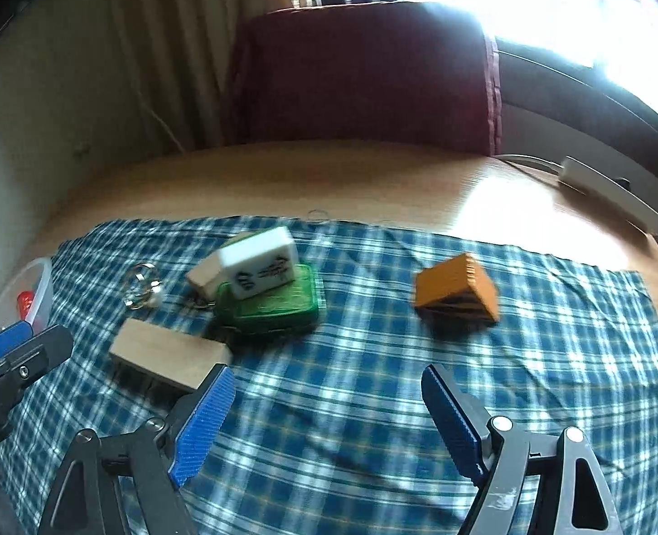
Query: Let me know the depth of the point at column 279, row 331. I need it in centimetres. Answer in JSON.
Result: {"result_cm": 16.8}
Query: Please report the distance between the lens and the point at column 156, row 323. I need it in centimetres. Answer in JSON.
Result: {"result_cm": 17.9}
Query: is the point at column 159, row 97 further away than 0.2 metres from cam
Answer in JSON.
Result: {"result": true}
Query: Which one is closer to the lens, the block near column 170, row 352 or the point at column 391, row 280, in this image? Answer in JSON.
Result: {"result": "block near column 170, row 352"}
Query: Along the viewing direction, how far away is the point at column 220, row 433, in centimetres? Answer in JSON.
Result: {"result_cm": 12.4}
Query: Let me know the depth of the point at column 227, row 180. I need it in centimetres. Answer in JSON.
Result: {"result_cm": 32.3}
